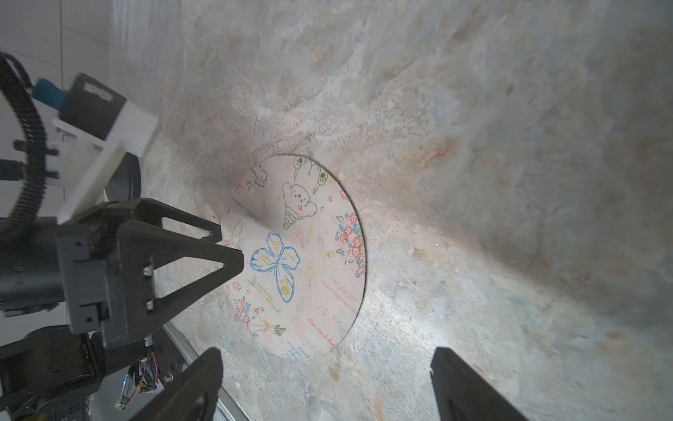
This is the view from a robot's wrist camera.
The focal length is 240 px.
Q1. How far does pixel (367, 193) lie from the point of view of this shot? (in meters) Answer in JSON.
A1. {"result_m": 0.176}

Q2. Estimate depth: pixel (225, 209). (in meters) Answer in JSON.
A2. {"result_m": 0.269}

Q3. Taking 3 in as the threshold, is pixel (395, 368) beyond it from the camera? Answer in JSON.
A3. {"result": true}

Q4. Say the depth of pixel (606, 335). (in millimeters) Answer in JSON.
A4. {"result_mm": 114}

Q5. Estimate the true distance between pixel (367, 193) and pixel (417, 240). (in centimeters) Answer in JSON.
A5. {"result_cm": 4.8}

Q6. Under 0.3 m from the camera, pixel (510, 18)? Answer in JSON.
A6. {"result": true}

